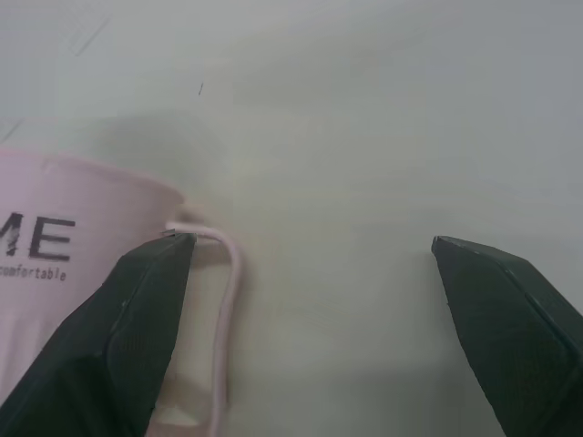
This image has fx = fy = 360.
Prompt: Guess how far point (291, 269) is from the lens. (in centimetres)
Response: 12.0 centimetres

Prompt: Which of point (394, 279) and point (157, 296) is the camera farther from?
Response: point (394, 279)

Prompt: I'd like to know which is nearer the camera: point (414, 314) or point (556, 398).
Response: point (556, 398)

Prompt: Determine whether point (238, 391) is located at a distance greater than 15 centimetres from the camera.
Response: no

